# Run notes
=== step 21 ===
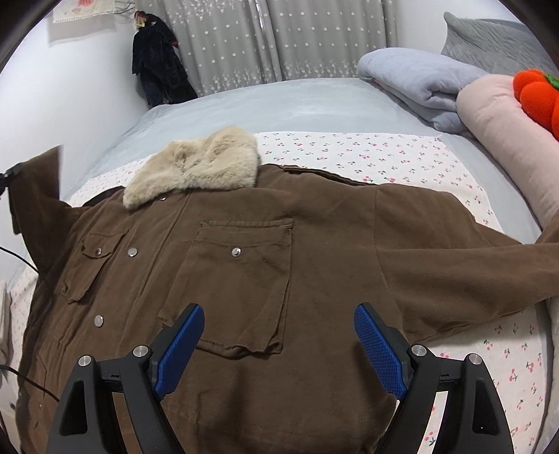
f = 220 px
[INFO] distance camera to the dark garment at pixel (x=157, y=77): 152.1 cm.
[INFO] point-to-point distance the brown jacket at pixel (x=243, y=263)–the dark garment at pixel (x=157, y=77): 227.8 cm.
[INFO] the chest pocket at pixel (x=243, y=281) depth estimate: 21.2 cm.
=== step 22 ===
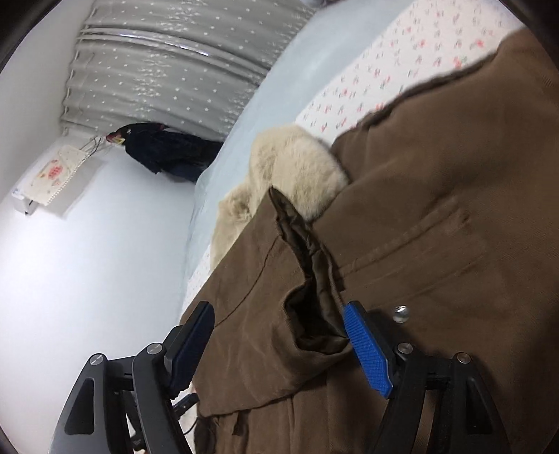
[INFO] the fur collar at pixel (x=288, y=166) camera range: 19.6 cm.
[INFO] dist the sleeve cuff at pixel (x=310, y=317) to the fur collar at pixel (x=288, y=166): 12.9 cm.
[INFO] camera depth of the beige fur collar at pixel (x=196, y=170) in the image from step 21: 32.4 cm.
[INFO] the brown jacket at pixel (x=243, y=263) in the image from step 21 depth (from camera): 22.6 cm.
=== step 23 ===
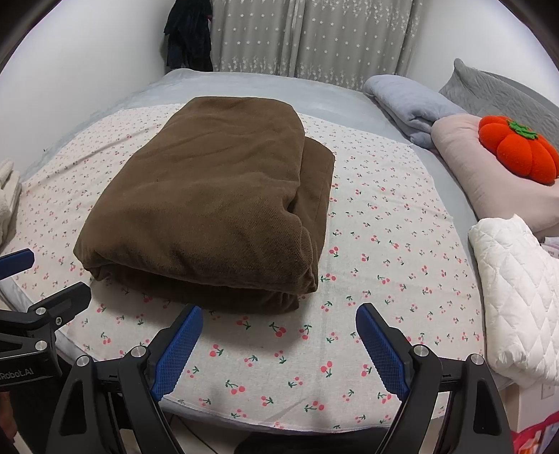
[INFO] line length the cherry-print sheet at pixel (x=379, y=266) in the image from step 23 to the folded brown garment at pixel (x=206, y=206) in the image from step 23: 24.4 cm.
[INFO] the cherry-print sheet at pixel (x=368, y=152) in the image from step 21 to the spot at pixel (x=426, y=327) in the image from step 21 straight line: 33.8 cm.
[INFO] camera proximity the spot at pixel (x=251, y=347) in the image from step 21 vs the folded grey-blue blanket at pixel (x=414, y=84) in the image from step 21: The spot at pixel (x=251, y=347) in the image from step 21.
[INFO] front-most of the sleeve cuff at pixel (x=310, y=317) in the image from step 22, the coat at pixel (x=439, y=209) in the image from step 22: The coat.
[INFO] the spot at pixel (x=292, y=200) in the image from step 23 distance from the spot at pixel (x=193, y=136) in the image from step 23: 16.3 cm.
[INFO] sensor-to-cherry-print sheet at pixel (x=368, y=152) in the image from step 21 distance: 38.3 cm.
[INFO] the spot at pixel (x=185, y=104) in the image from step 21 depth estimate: 115.2 cm.
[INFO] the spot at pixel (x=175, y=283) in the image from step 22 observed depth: 155.3 cm.
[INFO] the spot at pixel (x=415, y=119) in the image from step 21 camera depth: 51.1 cm.
